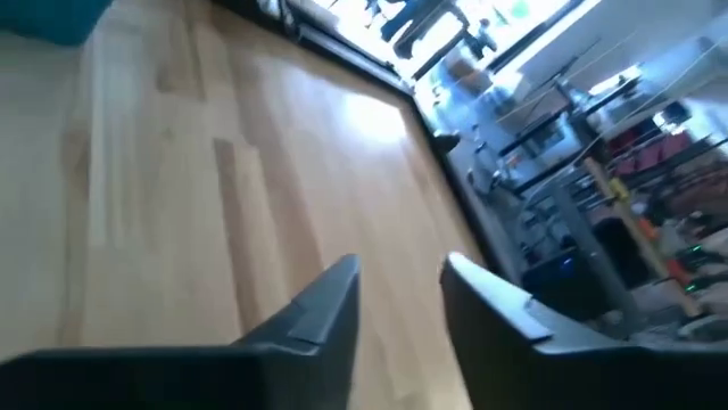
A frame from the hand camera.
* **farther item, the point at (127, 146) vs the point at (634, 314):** the point at (634, 314)
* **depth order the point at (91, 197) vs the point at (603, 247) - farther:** the point at (603, 247)
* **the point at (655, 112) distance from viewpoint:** 2.84m
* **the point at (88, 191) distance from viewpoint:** 0.23m
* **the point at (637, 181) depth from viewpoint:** 3.05m
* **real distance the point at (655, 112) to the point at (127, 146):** 3.57m
